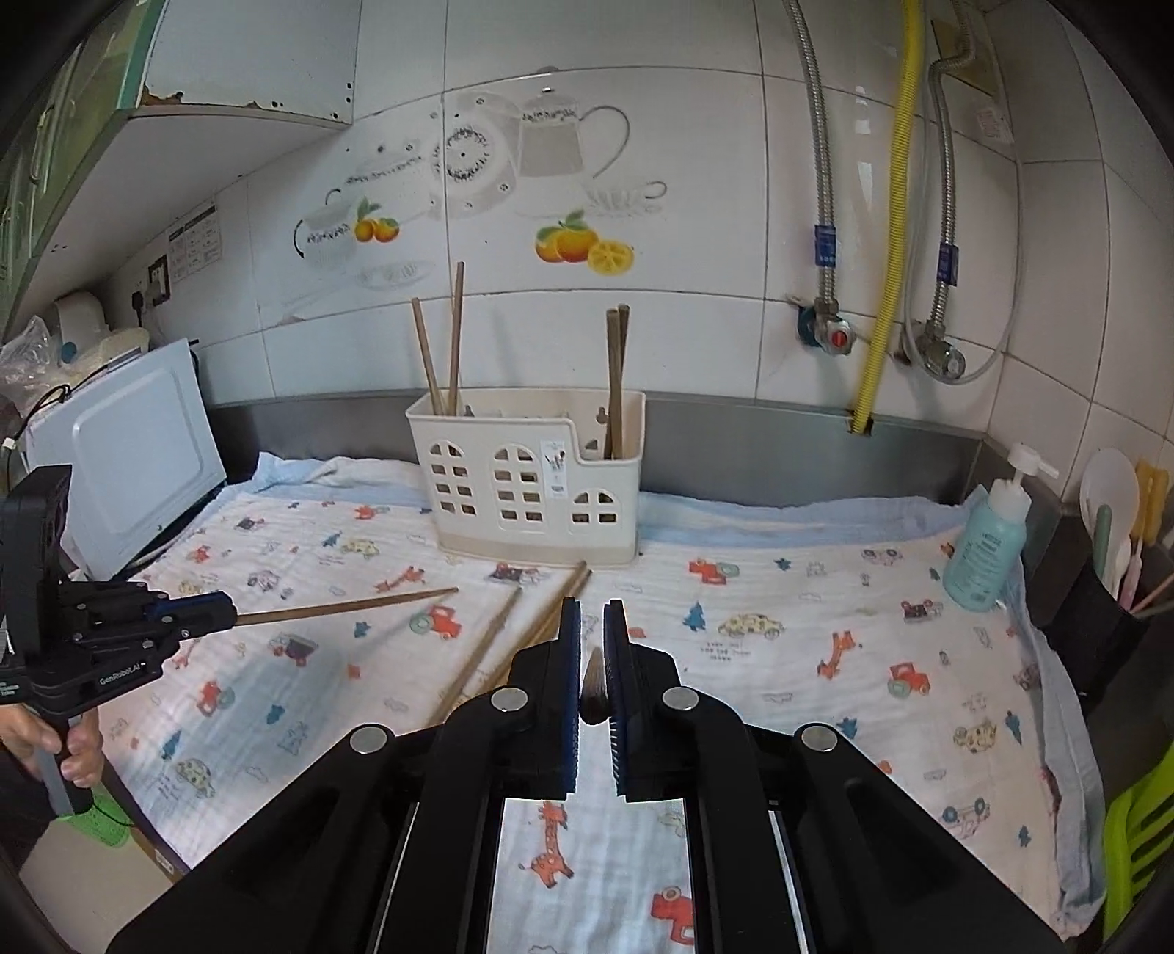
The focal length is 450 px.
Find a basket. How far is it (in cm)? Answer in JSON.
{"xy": [523, 485], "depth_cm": 36.3}
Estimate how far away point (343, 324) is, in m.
0.483
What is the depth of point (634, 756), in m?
0.067
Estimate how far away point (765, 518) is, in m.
0.459
